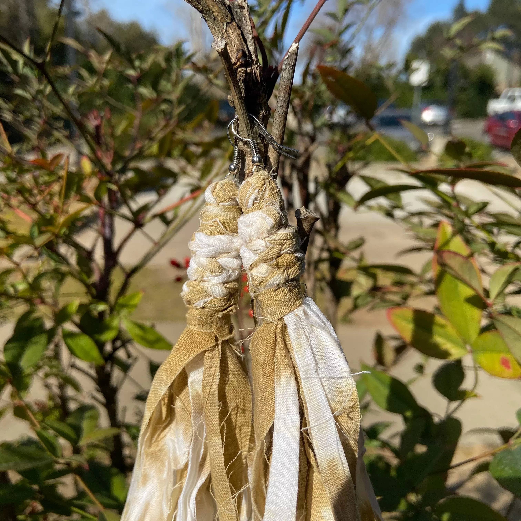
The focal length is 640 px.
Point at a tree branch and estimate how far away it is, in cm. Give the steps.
Position in the image: (282, 106)
Endpoints: (272, 171), (294, 43)
Size in pixels = √((294 − 272)² + (171 − 43)²) = 130 px
Real size ≈ 4.5 cm
Distance from the camera = focal length × real size / size in pixels = 640 × 4.5 / 130 = 22.2 cm
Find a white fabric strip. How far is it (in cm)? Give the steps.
Position in the image: (321, 389)
Endpoints: (306, 297), (340, 508)
Size in pixels = √((340 − 306)² + (508 − 297)²) = 214 px
Real size ≈ 6.9 cm
Distance from the camera = focal length × real size / size in pixels = 640 × 6.9 / 214 = 20.6 cm
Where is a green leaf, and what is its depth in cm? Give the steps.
Position in the image: (456, 289)
Endpoints: (440, 222), (470, 343)
Size in pixels = √((470 − 440)² + (343 − 222)²) = 125 px
Real size ≈ 5.5 cm
Distance from the camera = focal length × real size / size in pixels = 640 × 5.5 / 125 = 28.2 cm
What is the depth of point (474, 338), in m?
0.279
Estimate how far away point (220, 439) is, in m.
0.217
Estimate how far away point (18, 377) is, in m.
0.282
